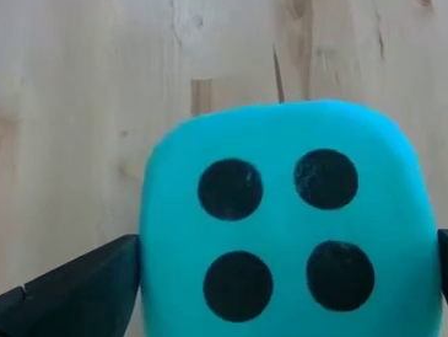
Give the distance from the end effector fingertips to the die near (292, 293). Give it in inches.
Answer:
Around 0.5 inches.
